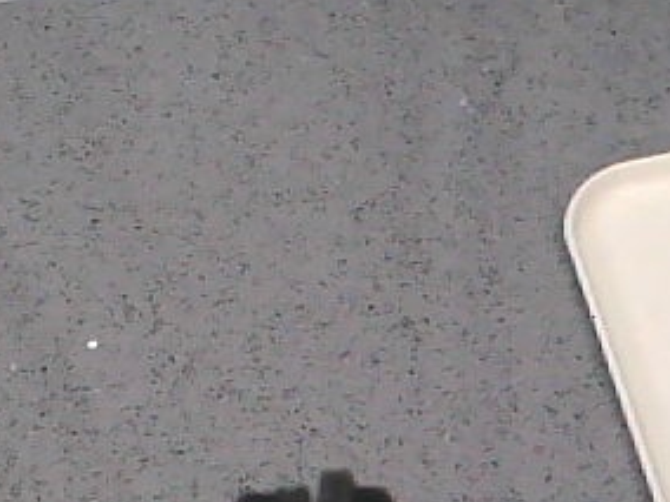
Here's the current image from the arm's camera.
Need the farther of the point at 263,147 and the point at 595,408 from the camera. -> The point at 263,147.
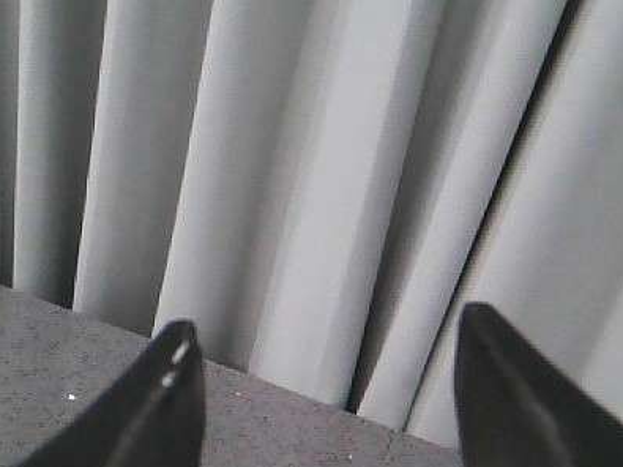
Need the farther of the point at 7,297 and the curtain at 343,81 from the camera. -> The point at 7,297.
